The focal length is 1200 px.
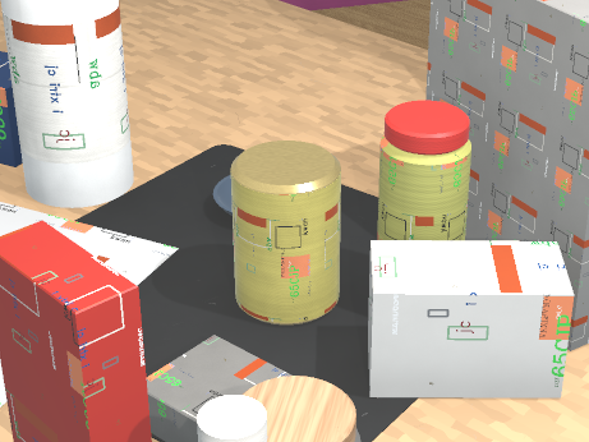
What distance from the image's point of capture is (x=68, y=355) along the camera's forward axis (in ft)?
1.954

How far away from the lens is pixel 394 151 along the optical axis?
77.2 centimetres

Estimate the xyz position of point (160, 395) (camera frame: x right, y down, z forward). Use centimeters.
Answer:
(-7.9, 10.3, 71.9)

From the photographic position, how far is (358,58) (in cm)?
125.4

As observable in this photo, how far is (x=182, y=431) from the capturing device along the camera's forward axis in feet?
2.336

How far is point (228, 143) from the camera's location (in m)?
1.081

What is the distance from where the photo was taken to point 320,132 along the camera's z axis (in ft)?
3.610

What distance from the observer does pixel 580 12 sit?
71.6 centimetres

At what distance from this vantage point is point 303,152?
0.819 m

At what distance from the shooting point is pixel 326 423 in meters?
0.577
